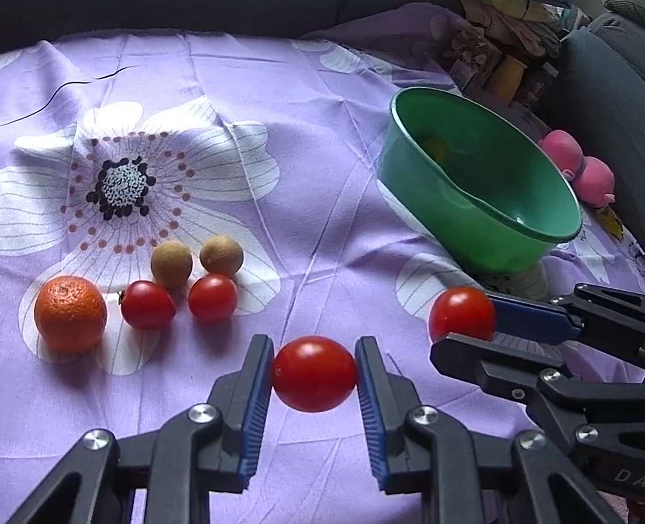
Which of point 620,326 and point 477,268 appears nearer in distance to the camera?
point 620,326

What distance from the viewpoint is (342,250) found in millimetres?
246

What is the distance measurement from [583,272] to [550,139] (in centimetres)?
30.6

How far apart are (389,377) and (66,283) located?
16.1 cm

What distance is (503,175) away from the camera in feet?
1.177

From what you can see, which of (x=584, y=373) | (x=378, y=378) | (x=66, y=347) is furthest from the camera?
(x=584, y=373)

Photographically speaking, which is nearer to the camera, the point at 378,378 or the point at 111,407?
the point at 378,378

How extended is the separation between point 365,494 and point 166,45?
52.4cm

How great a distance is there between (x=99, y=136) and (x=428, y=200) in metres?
0.248

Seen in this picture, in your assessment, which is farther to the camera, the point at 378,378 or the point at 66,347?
the point at 66,347

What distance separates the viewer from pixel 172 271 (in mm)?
195

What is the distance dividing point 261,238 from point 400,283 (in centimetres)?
9.8

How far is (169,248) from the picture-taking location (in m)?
0.196

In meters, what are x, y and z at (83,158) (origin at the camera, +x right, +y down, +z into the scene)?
(-0.170, -0.074, 0.207)

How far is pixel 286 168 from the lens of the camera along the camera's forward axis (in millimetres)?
266

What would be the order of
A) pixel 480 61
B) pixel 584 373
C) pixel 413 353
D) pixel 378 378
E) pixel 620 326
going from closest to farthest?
pixel 378 378, pixel 620 326, pixel 413 353, pixel 584 373, pixel 480 61

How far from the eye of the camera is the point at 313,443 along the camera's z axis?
0.521ft

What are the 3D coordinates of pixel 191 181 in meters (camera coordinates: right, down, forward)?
(-0.094, -0.057, 0.240)

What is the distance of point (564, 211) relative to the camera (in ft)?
0.941

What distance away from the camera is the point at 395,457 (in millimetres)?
70

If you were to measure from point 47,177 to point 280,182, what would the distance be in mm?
178

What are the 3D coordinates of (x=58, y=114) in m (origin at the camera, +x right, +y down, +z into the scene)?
(-0.247, -0.137, 0.247)

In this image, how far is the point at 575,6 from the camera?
71.7cm
